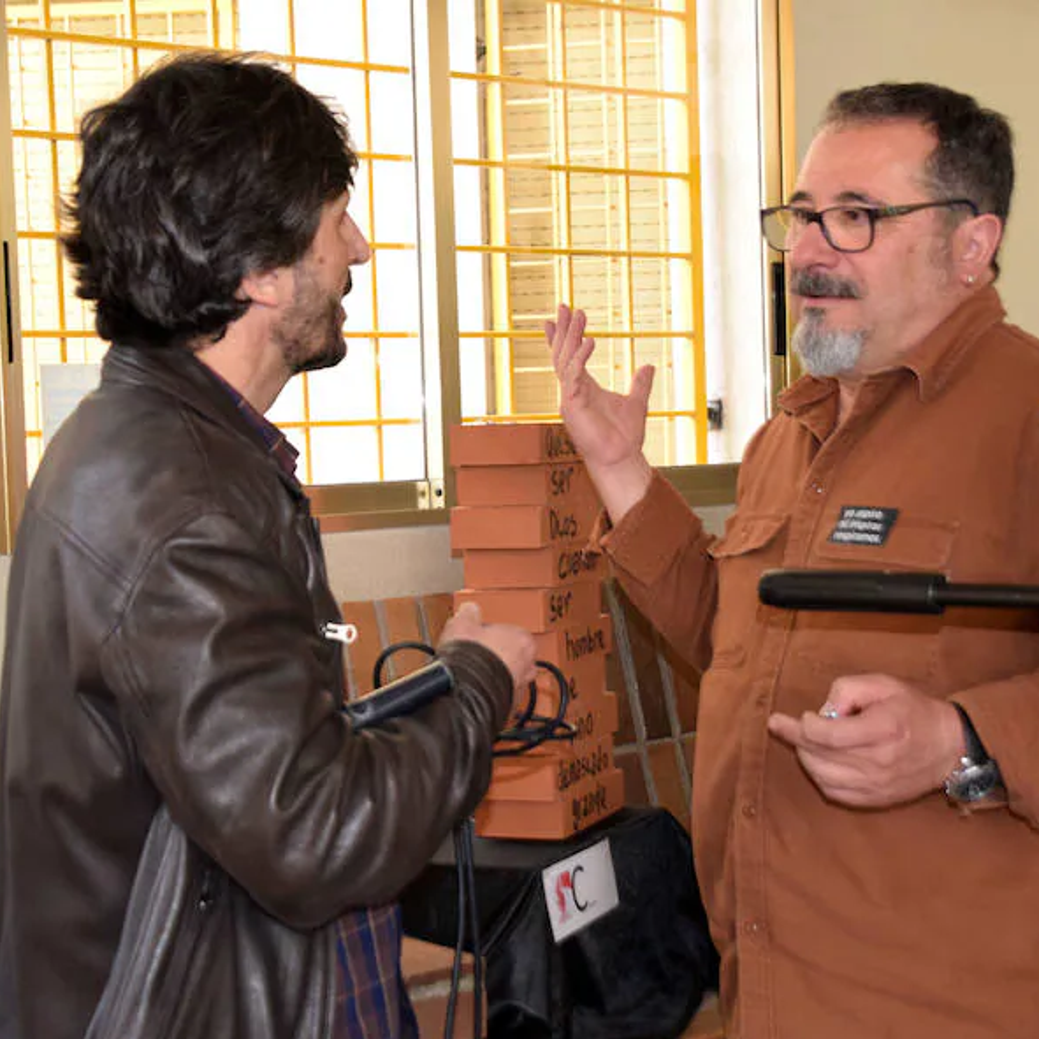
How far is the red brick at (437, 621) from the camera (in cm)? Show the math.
Opposite edges: (436, 593), (436, 645)
Actual size ≈ 11.7 cm
Size in pixels = 645 - 593 = 52 px
Focal length ≈ 1500 px
Distance = focal length · actual size / size in pixels = 1500 · 11.7 / 52 = 337.5 cm
